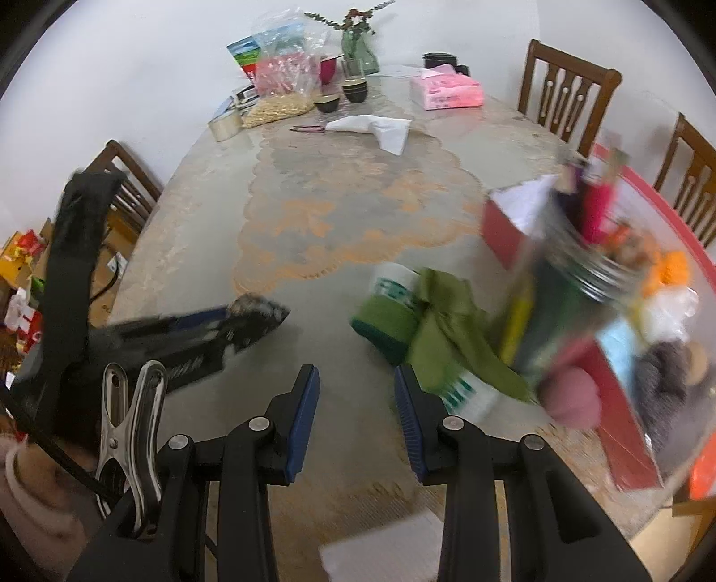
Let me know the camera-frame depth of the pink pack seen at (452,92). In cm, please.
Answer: 41
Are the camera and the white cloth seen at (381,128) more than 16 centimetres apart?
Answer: yes
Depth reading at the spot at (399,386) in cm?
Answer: 11
